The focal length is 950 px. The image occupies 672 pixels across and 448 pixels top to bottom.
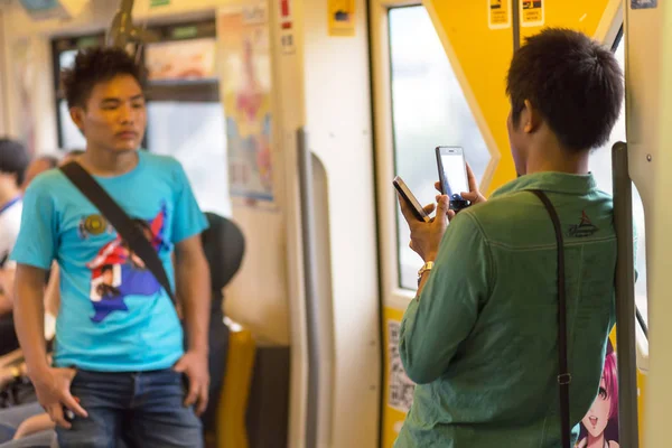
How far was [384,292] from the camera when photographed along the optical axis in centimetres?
367

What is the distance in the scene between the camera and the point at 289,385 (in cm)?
380

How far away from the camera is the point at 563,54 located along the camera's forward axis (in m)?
1.83

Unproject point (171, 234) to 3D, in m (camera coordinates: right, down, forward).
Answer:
(-0.55, 0.04, 3.22)

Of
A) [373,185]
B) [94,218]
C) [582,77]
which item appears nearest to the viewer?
[582,77]

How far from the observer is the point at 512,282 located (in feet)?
5.97

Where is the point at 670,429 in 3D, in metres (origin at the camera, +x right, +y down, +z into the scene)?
(0.71, 0.43, 2.01)

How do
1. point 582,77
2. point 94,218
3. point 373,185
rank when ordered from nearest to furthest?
point 582,77 → point 94,218 → point 373,185

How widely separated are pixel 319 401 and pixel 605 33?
5.94ft

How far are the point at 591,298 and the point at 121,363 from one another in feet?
5.24

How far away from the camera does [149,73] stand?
182 inches

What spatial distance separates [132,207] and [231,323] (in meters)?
1.14

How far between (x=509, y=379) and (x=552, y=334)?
12cm

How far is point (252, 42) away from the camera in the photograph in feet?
12.4

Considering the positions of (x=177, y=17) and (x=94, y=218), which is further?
(x=177, y=17)

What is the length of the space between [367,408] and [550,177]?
6.68 ft

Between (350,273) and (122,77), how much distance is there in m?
1.12

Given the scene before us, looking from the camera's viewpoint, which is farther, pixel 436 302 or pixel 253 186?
pixel 253 186

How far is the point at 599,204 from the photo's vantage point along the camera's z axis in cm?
196

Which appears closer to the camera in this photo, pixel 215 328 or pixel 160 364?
pixel 160 364

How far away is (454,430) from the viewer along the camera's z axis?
193 cm

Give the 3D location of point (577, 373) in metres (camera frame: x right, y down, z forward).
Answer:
(0.49, 0.30, 1.93)

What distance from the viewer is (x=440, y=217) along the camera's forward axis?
6.53ft
